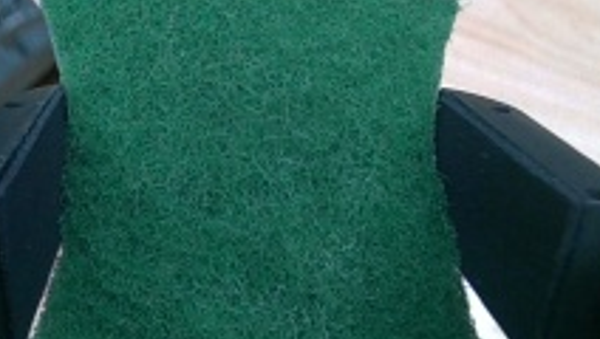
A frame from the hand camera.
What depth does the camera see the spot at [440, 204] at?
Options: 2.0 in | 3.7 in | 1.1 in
3.7 in
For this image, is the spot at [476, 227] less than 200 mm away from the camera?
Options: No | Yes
Yes
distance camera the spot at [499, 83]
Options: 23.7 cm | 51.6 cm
23.7 cm
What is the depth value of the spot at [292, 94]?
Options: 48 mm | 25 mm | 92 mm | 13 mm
92 mm
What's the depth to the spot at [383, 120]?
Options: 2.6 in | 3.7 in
3.7 in
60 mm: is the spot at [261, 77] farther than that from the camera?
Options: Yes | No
Yes
